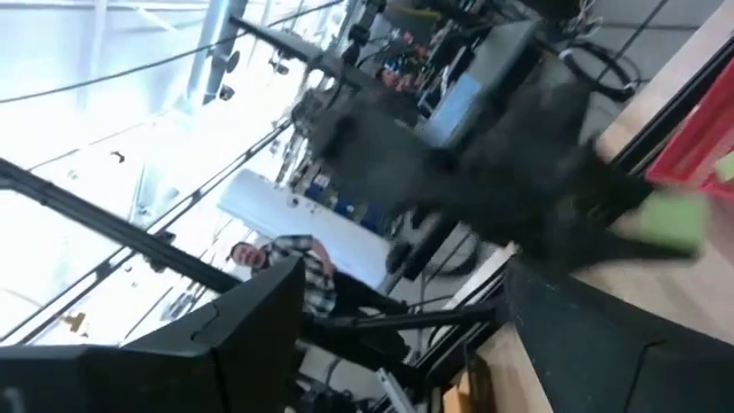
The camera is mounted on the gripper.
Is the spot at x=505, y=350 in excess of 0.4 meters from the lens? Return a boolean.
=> true
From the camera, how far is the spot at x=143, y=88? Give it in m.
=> 3.48 meters
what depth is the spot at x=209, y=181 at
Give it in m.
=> 3.75 meters
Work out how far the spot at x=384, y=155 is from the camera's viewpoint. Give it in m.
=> 0.22 meters
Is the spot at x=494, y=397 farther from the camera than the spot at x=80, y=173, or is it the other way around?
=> the spot at x=80, y=173
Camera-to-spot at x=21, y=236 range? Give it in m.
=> 2.83 meters
